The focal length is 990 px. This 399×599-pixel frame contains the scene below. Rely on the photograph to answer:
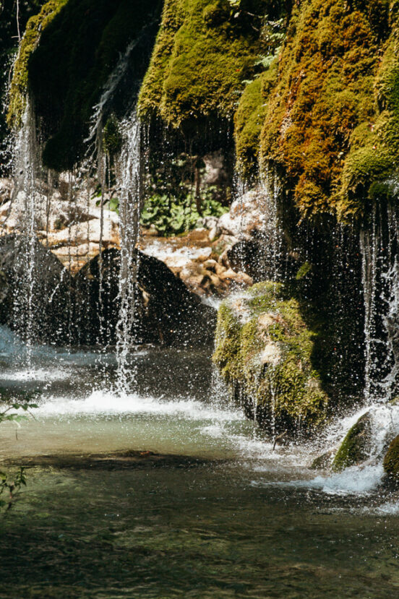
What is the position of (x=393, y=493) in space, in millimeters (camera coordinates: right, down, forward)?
(1503, 1504, 7767)

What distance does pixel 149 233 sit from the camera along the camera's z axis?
25132 millimetres

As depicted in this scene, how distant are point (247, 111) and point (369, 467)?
396cm

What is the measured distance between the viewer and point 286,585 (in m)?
5.66

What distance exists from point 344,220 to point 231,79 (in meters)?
2.45

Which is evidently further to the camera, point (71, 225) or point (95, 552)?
point (71, 225)

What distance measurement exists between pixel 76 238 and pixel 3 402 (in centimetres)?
919

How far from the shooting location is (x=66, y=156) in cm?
1237

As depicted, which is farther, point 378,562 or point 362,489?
point 362,489

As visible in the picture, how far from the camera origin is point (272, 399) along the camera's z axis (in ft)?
34.7

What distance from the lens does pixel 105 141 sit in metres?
11.5

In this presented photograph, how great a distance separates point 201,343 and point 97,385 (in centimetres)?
404

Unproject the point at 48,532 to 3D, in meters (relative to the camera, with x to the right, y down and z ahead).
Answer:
(-1.01, 1.55, 6.57)

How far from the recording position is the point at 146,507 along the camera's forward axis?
736 cm

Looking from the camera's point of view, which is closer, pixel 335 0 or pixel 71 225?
pixel 335 0

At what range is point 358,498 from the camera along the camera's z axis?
771 cm

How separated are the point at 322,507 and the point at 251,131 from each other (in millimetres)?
4233

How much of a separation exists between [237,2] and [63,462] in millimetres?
5056

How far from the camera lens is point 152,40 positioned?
1146 centimetres

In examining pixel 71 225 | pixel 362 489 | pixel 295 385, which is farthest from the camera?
pixel 71 225

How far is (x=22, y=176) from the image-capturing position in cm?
1384

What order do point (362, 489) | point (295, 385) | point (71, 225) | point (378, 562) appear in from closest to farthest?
point (378, 562) → point (362, 489) → point (295, 385) → point (71, 225)

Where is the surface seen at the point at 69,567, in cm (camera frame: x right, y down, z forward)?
(-76, 158, 581)
